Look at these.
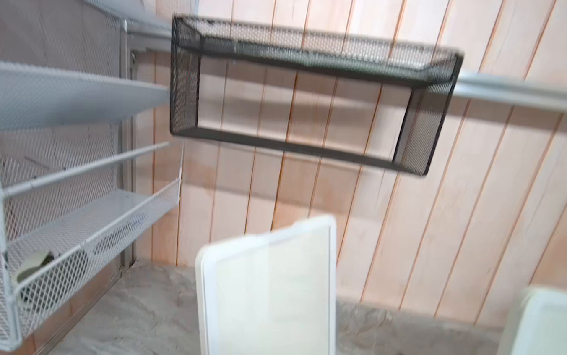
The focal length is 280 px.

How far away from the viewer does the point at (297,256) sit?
0.249 m
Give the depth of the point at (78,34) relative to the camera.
0.334 m
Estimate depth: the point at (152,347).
0.336 m
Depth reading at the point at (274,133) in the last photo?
0.471 m
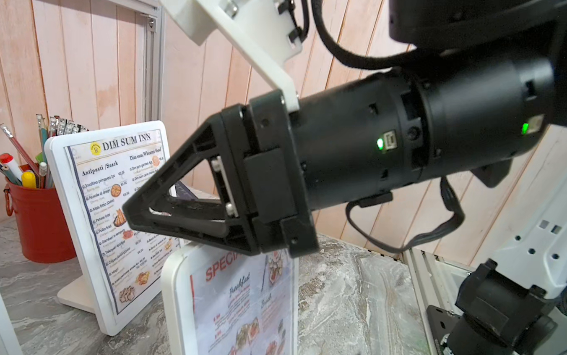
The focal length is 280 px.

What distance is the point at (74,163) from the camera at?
0.260 m
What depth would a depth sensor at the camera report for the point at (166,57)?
0.743 m
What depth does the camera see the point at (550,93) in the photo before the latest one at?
0.468 m
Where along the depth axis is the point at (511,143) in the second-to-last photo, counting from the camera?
0.524 m
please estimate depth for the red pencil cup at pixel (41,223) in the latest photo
0.350 m
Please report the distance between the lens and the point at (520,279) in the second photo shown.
0.359 m
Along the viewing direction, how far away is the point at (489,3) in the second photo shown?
0.111 m
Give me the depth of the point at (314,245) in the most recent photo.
0.119 m
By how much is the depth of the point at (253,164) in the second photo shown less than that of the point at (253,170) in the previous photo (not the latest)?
0.387 m
